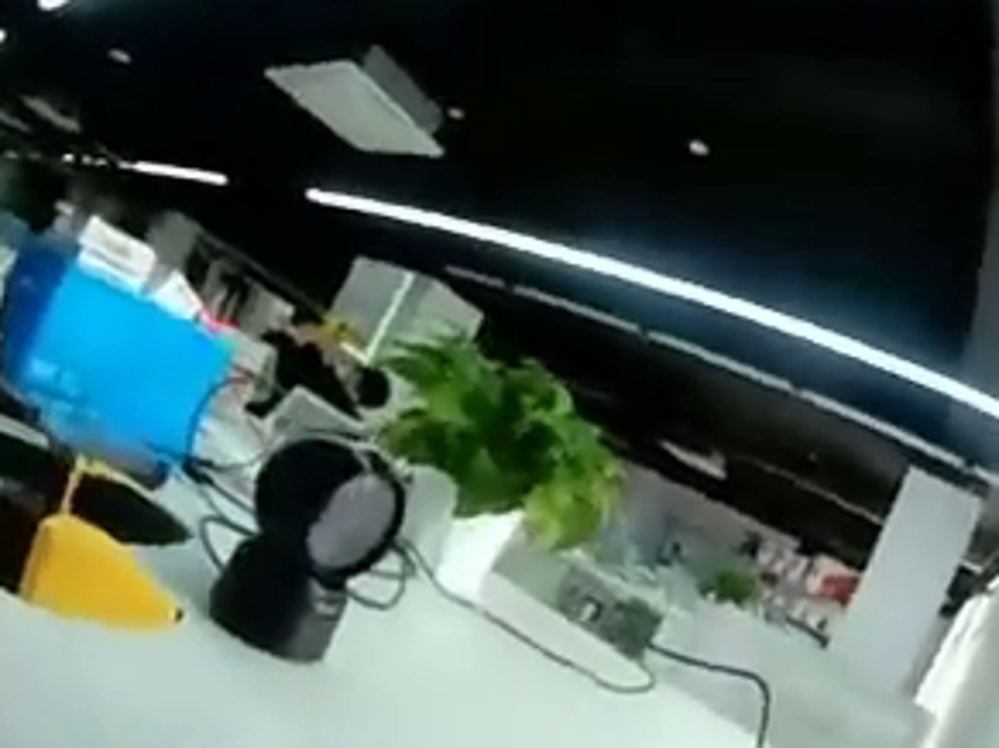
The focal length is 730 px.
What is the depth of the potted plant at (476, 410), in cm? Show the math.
Physical span ≈ 27.6 cm
Edges: (442, 337), (534, 533)
Span in pixels = √((534 − 442)² + (533 − 337)²) = 217 px
Distance = focal length × physical span ÷ span in pixels = 730 × 27.6 ÷ 217 = 92.8 cm
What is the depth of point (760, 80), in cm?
234.4
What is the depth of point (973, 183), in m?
2.039
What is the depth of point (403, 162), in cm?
472.1
